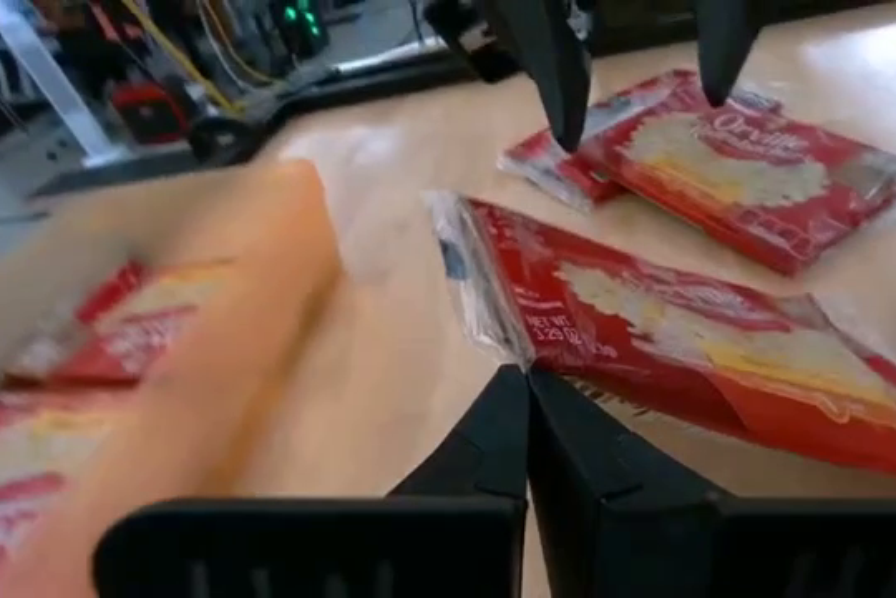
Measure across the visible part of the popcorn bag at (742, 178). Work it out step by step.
Actual span: about 15.5 cm
Endpoints: (606, 128), (863, 223)
Apparent span = sqrt((863 - 606)^2 + (223 - 128)^2) = 274 px
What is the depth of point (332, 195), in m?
0.420
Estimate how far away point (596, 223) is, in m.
0.307
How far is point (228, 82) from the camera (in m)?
3.991
